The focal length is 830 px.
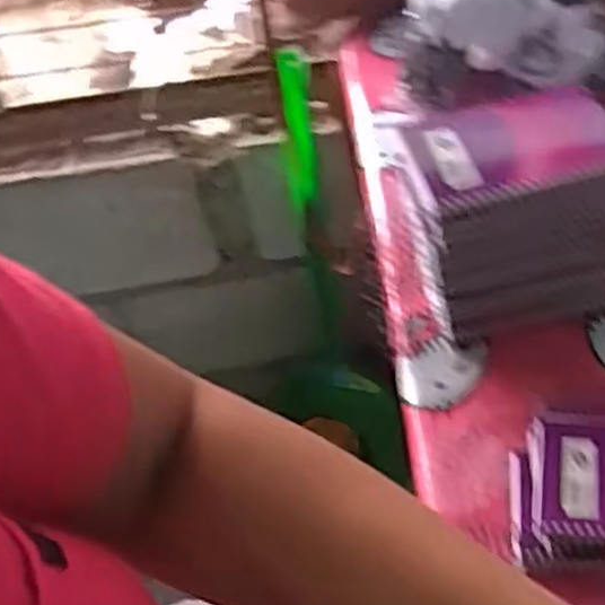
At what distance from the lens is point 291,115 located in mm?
1079

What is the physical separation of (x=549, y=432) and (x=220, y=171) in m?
0.688

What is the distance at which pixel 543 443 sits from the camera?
1.653 ft

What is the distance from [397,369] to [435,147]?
15.7 centimetres

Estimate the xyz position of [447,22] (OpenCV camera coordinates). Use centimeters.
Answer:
(11.7, -21.8, 67.9)

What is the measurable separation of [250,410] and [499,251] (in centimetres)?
23.8

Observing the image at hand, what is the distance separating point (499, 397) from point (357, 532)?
9.66 inches

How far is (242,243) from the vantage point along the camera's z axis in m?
1.209

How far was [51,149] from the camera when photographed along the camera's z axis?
3.669ft

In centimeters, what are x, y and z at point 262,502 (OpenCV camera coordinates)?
(-1.6, 8.3, 34.1)

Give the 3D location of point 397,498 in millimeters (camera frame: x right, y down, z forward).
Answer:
(41, 85, 351)

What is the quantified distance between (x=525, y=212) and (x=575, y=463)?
0.159 metres

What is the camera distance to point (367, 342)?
118.8cm

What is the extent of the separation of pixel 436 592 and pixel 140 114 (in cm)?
88.6

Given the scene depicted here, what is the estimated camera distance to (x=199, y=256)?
119.1 cm

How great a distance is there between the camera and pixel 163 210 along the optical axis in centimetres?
114.6

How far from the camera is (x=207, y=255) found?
1192mm

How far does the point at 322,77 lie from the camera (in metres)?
1.086
